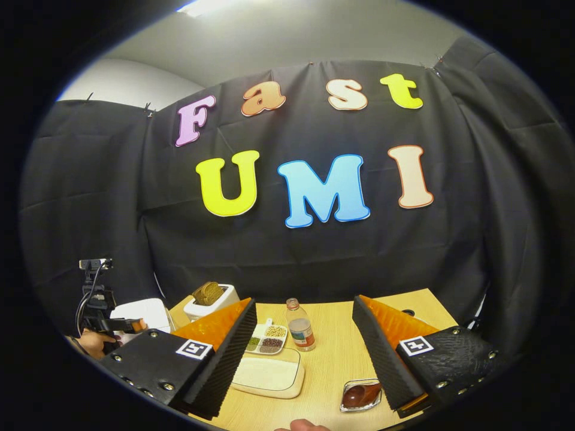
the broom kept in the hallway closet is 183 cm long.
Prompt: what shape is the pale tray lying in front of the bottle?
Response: it's a rectangle with rounded corners.

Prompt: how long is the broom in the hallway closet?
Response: the broom is 183 cm long.

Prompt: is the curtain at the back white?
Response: no, it's black.

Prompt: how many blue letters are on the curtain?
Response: just one

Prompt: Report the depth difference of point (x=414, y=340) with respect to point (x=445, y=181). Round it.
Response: -55 centimetres

